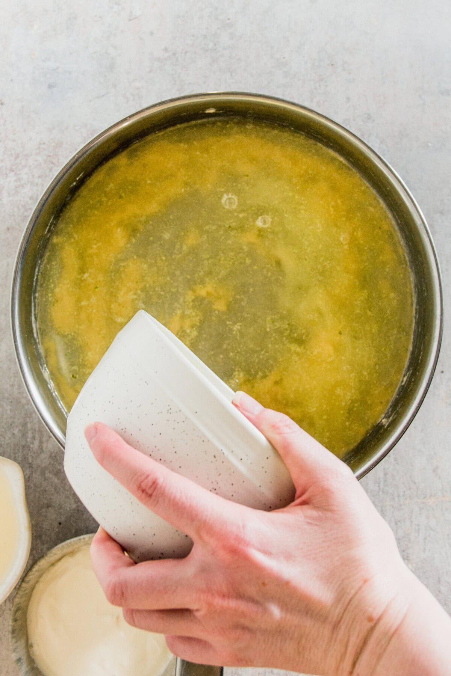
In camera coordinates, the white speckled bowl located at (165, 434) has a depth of 306 mm.
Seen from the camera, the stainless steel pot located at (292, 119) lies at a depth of 423 mm.
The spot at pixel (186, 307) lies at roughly 428 mm from the camera.
